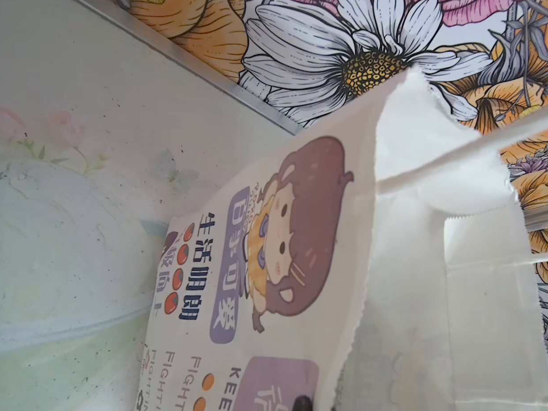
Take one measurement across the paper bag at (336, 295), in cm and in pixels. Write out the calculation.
Actual size: about 28.8 cm
Opposite edges: (155, 296), (535, 295)
Size in pixels = sqrt((535 - 155)^2 + (296 - 295)^2) = 380 px
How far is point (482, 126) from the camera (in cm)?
47.7
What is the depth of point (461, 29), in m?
0.34
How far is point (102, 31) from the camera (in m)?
0.30
